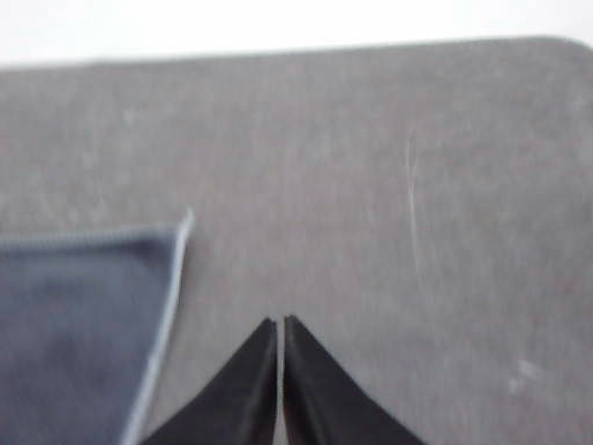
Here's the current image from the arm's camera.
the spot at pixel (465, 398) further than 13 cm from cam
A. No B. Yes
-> B
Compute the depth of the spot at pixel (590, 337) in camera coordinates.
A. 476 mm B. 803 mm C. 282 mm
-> C
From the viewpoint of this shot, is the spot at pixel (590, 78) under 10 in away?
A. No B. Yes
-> A
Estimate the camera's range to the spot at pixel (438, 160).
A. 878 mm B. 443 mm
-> B
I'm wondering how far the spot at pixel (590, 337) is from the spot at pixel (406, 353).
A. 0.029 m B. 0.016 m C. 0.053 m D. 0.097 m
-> D
